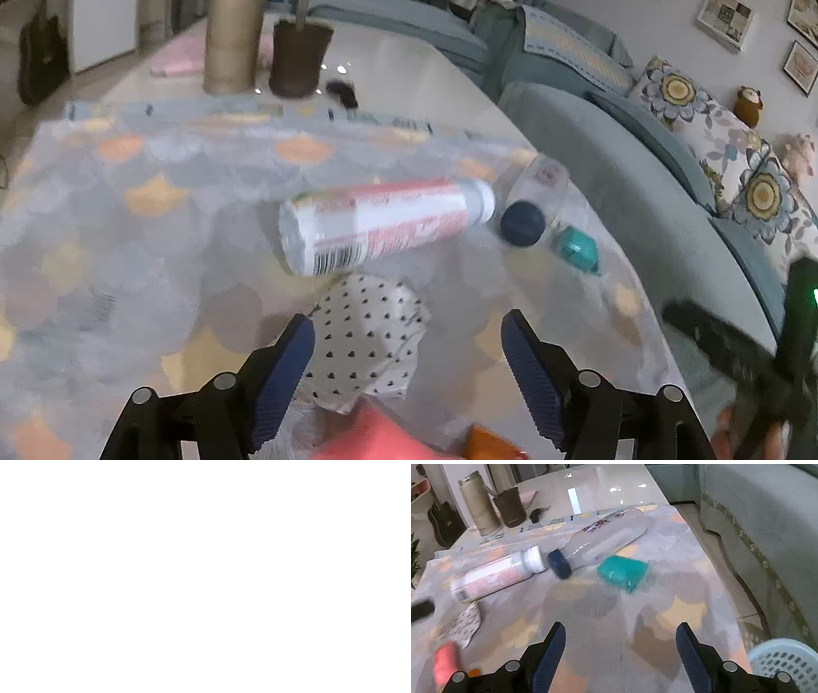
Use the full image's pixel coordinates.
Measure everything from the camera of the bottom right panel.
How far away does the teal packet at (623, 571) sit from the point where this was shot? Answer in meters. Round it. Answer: 0.23 m
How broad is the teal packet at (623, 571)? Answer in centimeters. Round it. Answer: 5 cm
